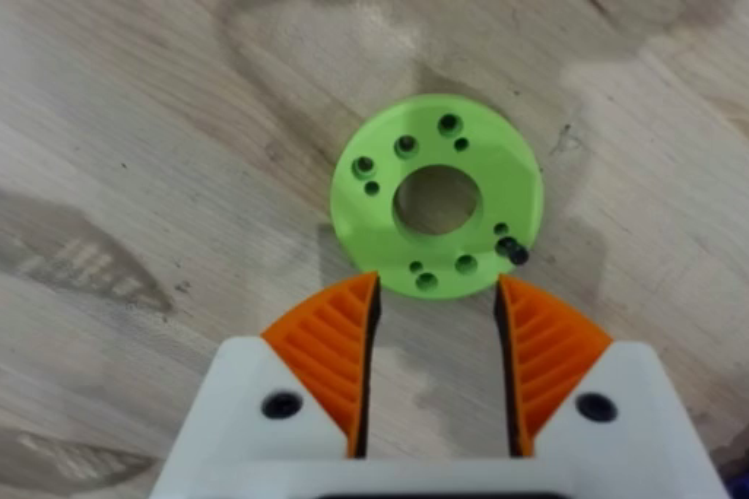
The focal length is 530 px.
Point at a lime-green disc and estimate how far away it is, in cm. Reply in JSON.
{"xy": [435, 267], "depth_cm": 23.9}
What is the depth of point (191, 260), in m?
0.25
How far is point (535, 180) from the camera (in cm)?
22.6
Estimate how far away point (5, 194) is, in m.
0.24
